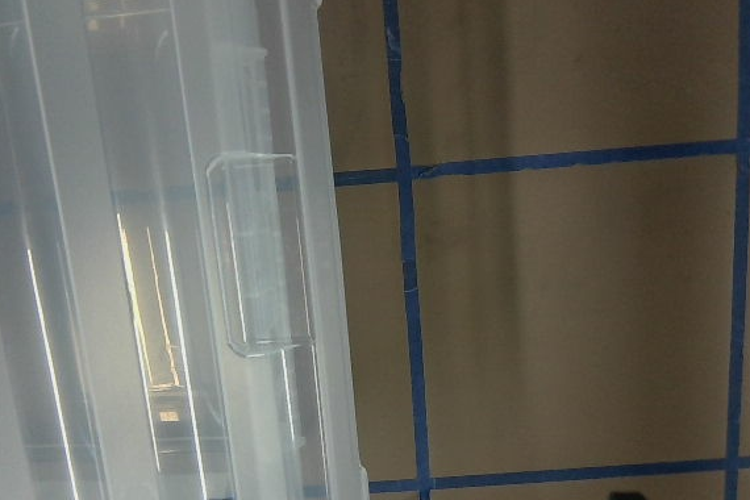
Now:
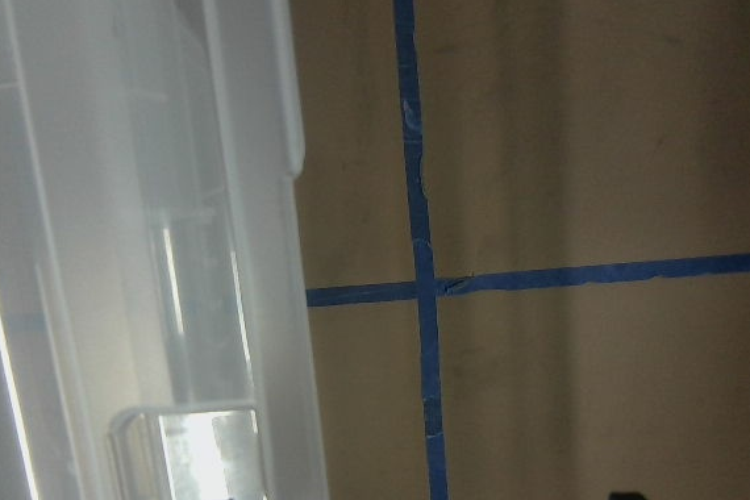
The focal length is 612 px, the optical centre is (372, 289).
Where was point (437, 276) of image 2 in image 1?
[412, 164]
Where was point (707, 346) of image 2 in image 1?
[616, 219]
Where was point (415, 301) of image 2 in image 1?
[396, 184]
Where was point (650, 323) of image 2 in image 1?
[573, 200]
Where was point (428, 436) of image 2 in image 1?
[406, 290]
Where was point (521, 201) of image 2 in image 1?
[475, 106]
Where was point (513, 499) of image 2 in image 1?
[472, 341]
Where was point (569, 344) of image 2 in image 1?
[512, 217]
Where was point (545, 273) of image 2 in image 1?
[493, 161]
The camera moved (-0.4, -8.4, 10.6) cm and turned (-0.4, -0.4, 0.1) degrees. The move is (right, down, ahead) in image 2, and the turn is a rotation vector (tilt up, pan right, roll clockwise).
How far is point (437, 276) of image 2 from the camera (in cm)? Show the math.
Same point in image 1: (412, 164)
Lens distortion: small
Without the rotation = (412, 164) rotated by (0.4, 0.4, -0.1) degrees = (416, 159)
Disparity in y = 159 - 276 = -117 px
Pixels from centre = 159 - 289 = -130 px
Depth = (focal length · move down - pixels from centre · move ahead) / disparity = (612 · (-8.4) - (-130) · 10.6) / (-117) = (-5140.8 - (-1378)) / (-117) = -3762.8 / (-117) = 32.2 cm
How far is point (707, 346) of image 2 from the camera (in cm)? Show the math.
Same point in image 1: (616, 219)
Lens distortion: small
Without the rotation = (616, 219) rotated by (0.4, 0.4, -0.1) degrees = (621, 214)
Disparity in y = 214 - 346 = -132 px
Pixels from centre = 214 - 289 = -75 px
Depth = (focal length · move down - pixels from centre · move ahead) / disparity = (612 · (-8.4) - (-75) · 10.6) / (-132) = (-5140.8 - (-795)) / (-132) = -4345.8 / (-132) = 32.9 cm
